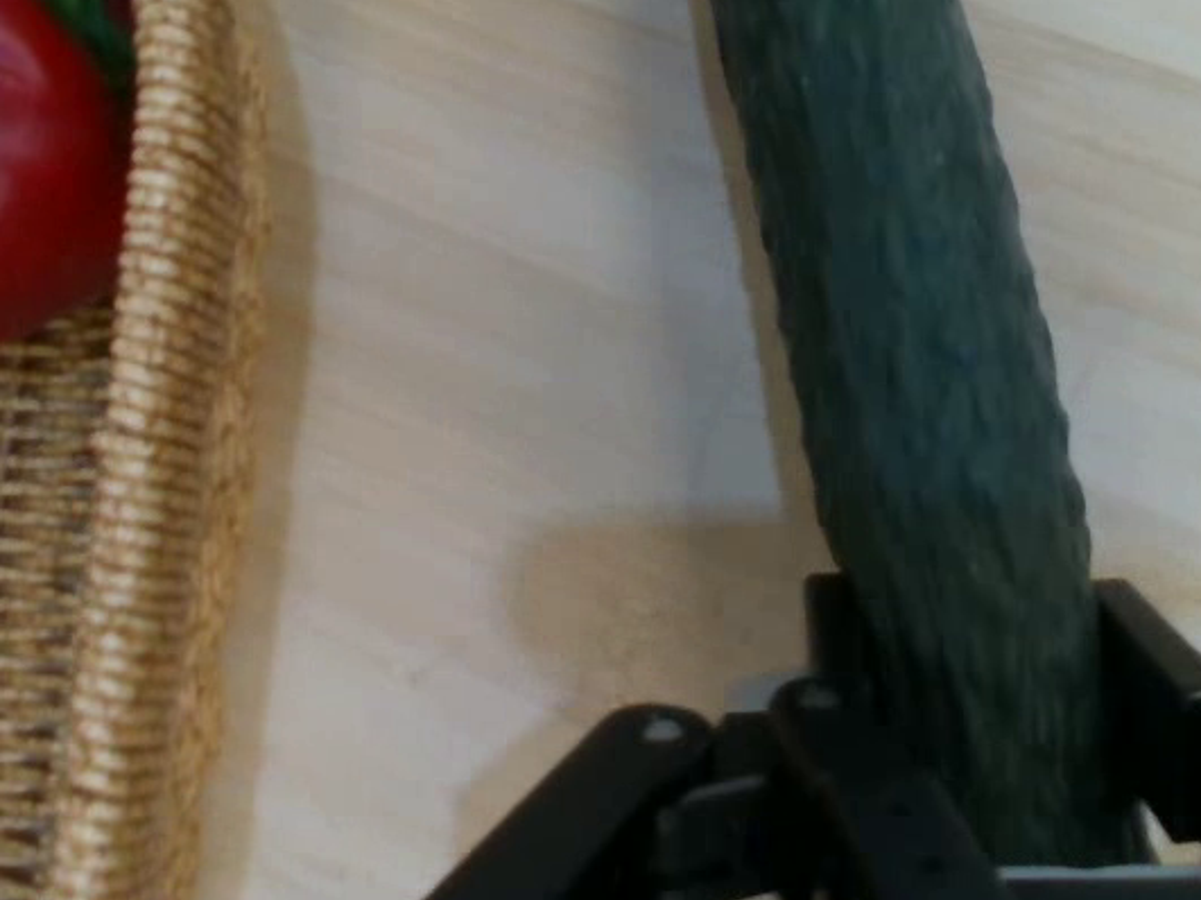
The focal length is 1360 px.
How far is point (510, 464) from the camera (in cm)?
24.9
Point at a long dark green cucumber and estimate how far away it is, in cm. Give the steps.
Location: (921, 360)
Opposite edges: (797, 391), (1049, 338)
Span in pixels = √((1049 - 797)² + (391 - 338)²) = 258 px
Physical span ≈ 3.2 cm
Depth = focal length × physical span / span in pixels = 1360 × 3.2 / 258 = 16.9 cm
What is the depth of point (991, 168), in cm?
17.1
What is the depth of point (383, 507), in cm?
25.1
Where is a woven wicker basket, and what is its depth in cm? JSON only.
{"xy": [123, 401], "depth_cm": 17.5}
